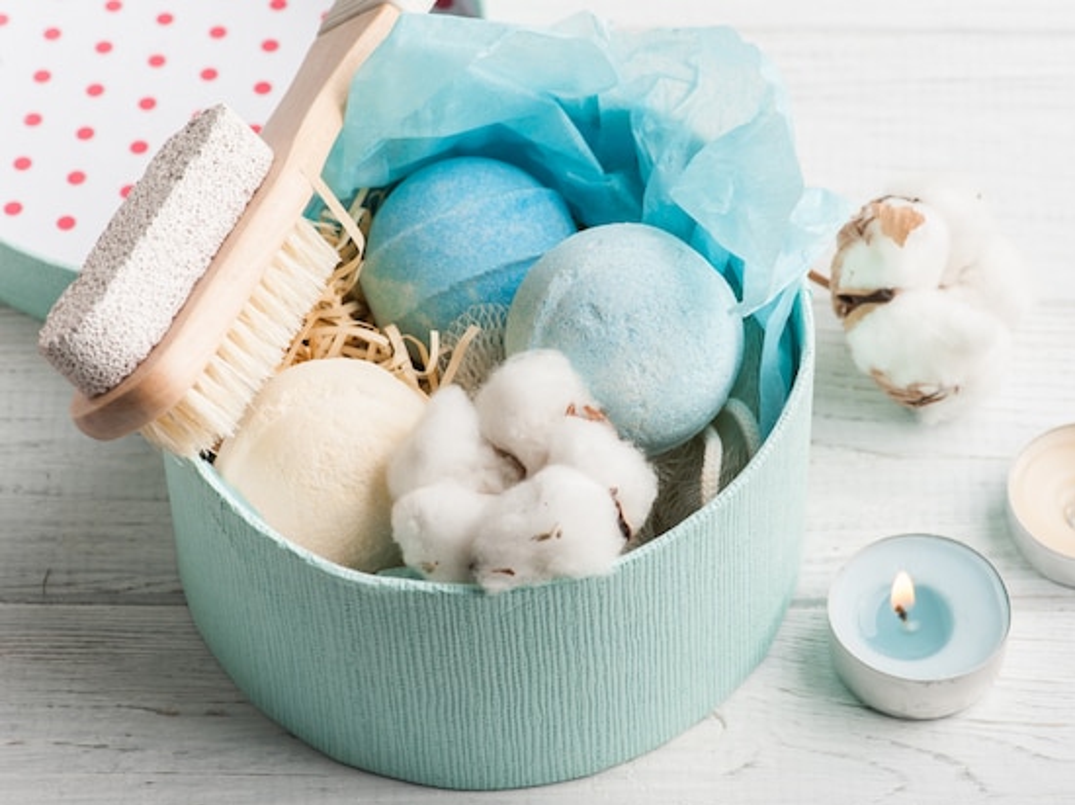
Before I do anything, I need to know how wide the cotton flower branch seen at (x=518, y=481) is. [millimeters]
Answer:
50 millimetres.
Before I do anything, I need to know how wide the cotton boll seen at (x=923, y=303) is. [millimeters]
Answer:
53 millimetres.
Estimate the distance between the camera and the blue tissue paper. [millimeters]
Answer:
702 millimetres.
